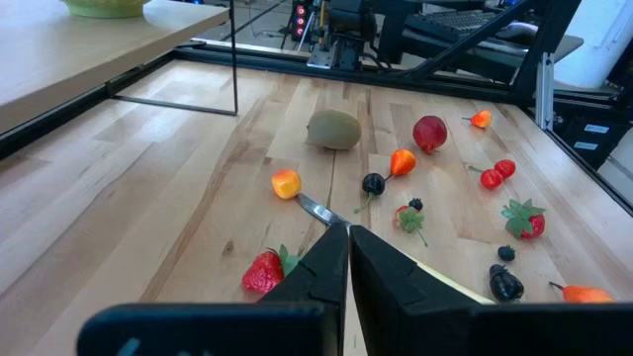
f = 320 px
In the frame, which way do you look from the knife blade near (317, 211) to find the kiwi near (332, 127): down or up?
up
The red apple-like ball near (429, 129) is the goal: which vertical direction on screen gets the knife blade near (317, 211) there?
up
Considering only the image, should the red apple-like ball near (429, 129) be slid left or right to align with the gripper?
left
